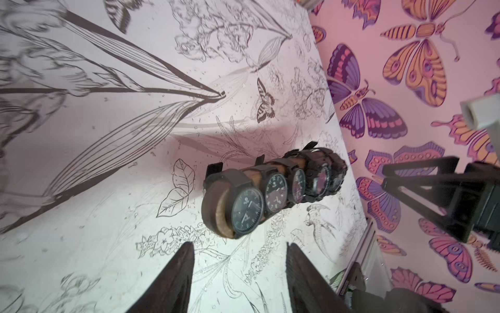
What's the along-axis gap between the gripper tips and the black watch at [243, 211]?
(A) 53 millimetres (B) 11 millimetres (C) 25 millimetres
(A) 53 millimetres
Based on this wrist cam shot, is the round dark-dialled watch at [295, 175] left of where the TCP is now?
(A) Yes (B) No
(B) No
find the forward offset of the round dark-dialled watch at [295, 175] from the fingertips along the gripper's axis
(A) 109 millimetres (B) 39 millimetres (C) 24 millimetres (D) 66 millimetres
(A) 109 millimetres
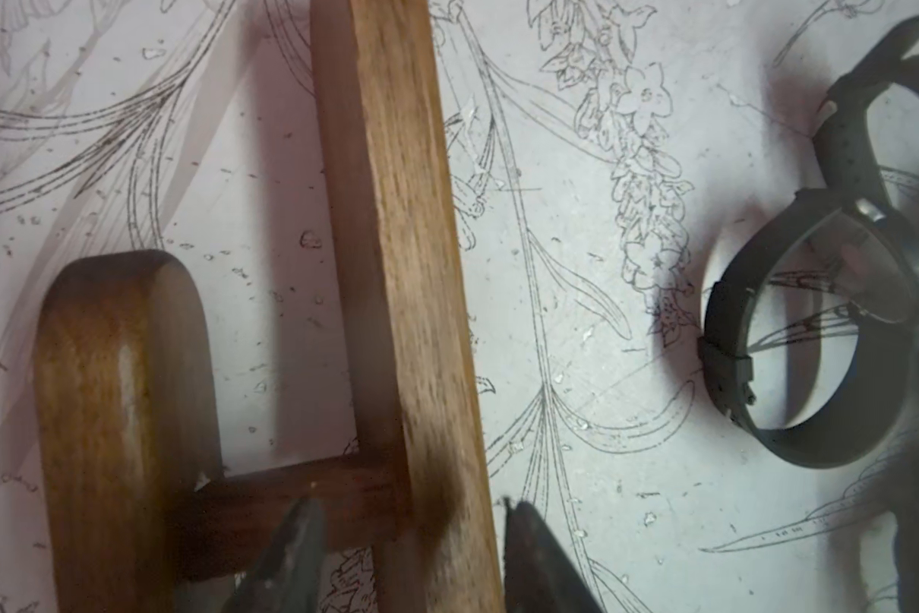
What's the along-axis gap between the gripper tips and the brown wooden stand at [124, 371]?
(A) 40 millimetres (B) 19 millimetres
(B) 19 millimetres
Based on this wrist cam shot, is the brown wooden stand left of where the TCP is now?
(A) Yes (B) No
(A) Yes
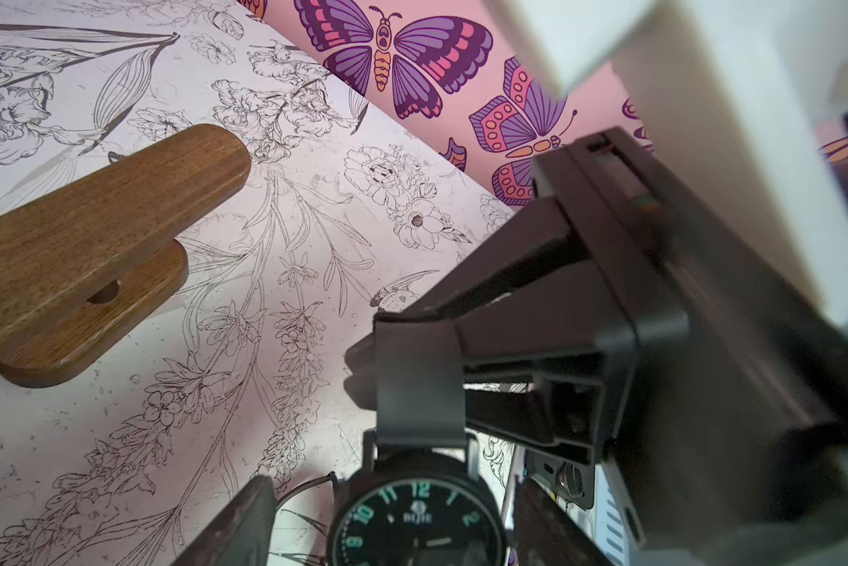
What's the along-axis gap between the gripper tips and the strap at [417, 349]?
11 millimetres
